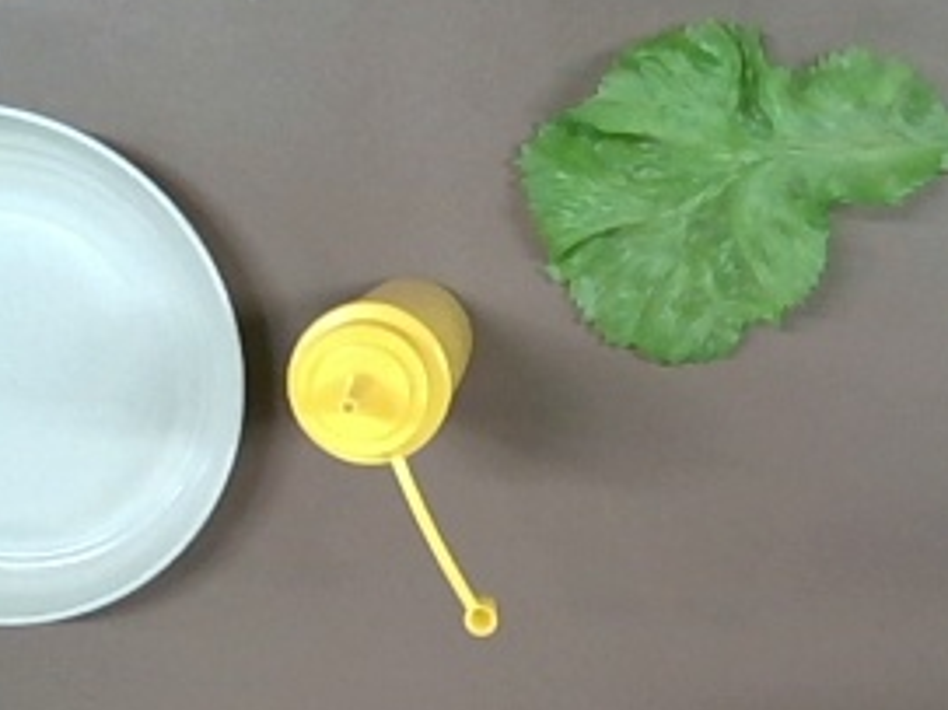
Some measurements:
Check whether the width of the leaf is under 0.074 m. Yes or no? No
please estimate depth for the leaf Approx. 0.508 m
